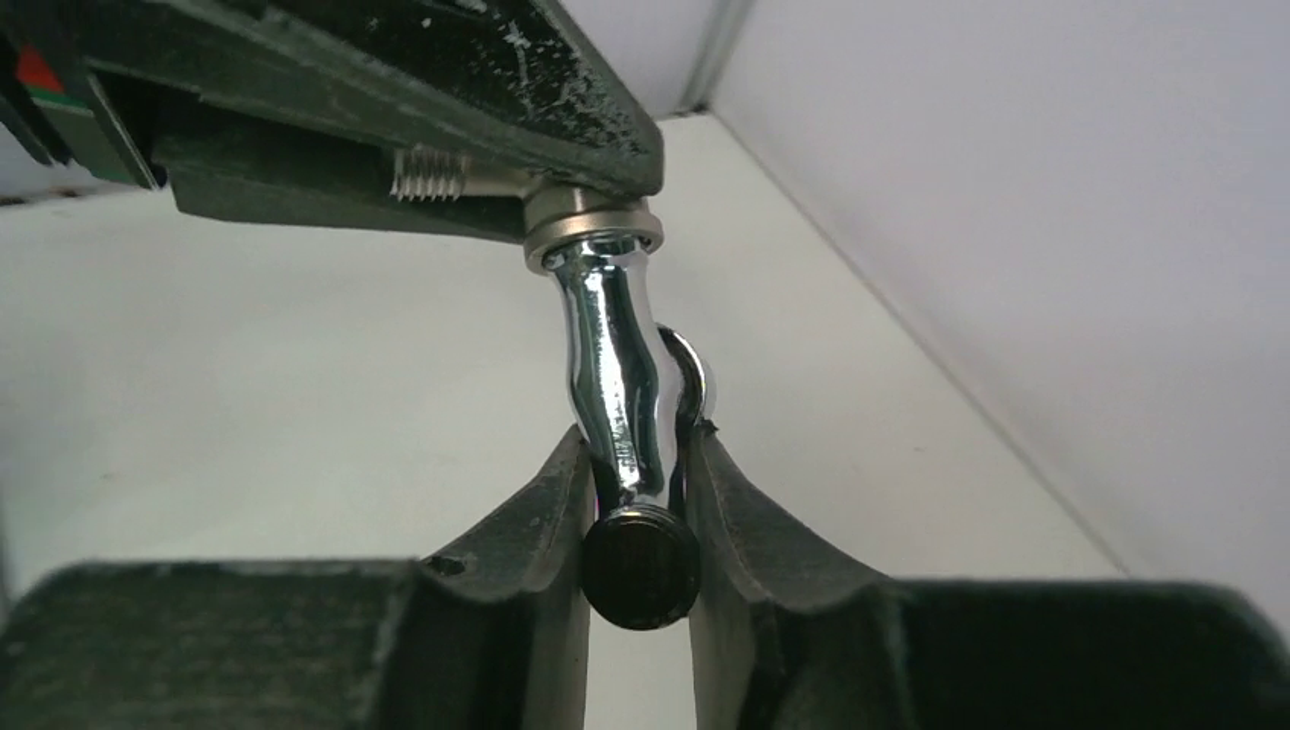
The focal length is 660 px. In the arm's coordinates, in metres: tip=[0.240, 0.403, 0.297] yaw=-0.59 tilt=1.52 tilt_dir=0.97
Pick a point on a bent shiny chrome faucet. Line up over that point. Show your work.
Bent shiny chrome faucet: at (615, 365)
Spot straight below the gripper: (643, 439)
Gap right in the picture ≈ -0.015 m
Gap up in the picture ≈ -0.008 m (measured parallel to the ground, though from here the point appears above the landing spot)
Picture right, in the arm's axes = (cos(yaw), sin(yaw)) = (cos(-0.59), sin(-0.59)) = (0.831, -0.556)
Picture up, in the arm's axes = (-sin(yaw), cos(yaw)) = (0.556, 0.831)
Move = gap right * picture right + gap up * picture up = -0.015 * (0.831, -0.556) + (-0.008) * (0.556, 0.831) = (-0.017, 0.002) m
New position = tip + move = (0.240, 0.403) + (-0.017, 0.002) = (0.223, 0.405) m
Length of the move = sqrt((-0.017)^2 + 0.002^2) = 0.017 m
Already lined up (within 0.02 m)? 0.017 < 0.02, so yes
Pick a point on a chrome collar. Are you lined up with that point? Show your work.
Chrome collar: at (594, 238)
Spot straight below the gripper: (643, 439)
Gap right in the picture ≈ -0.022 m
Gap up in the picture ≈ 0.011 m
Picture right, in the arm's axes = (cos(yaw), sin(yaw)) = (cos(-0.59), sin(-0.59)) = (0.831, -0.556)
Picture up, in the arm's axes = (-sin(yaw), cos(yaw)) = (0.556, 0.831)
Move = gap right * picture right + gap up * picture up = -0.022 * (0.831, -0.556) + 0.011 * (0.556, 0.831) = (-0.012, 0.021) m
New position = tip + move = (0.240, 0.403) + (-0.012, 0.021) = (0.228, 0.424) m
Length of the move = sqrt((-0.012)^2 + 0.021^2) = 0.024 m
Lined up (within 0.02 m)? 0.024 >= 0.02, so no
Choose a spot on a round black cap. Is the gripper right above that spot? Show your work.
Round black cap: at (642, 566)
Spot straight below the gripper: (643, 439)
Gap right in the picture ≈ -0.007 m
Gap up in the picture ≈ -0.040 m
Picture right, in the arm's axes = (cos(yaw), sin(yaw)) = (cos(-0.59), sin(-0.59)) = (0.831, -0.556)
Picture up, in the arm's axes = (-sin(yaw), cos(yaw)) = (0.556, 0.831)
Move = gap right * picture right + gap up * picture up = -0.007 * (0.831, -0.556) + (-0.040) * (0.556, 0.831) = (-0.028, -0.029) m
New position = tip + move = (0.240, 0.403) + (-0.028, -0.029) = (0.212, 0.374) m
Length of the move = sqrt((-0.028)^2 + (-0.029)^2) = 0.040 m
Lined up (within 0.02 m)? 0.040 >= 0.02, so no
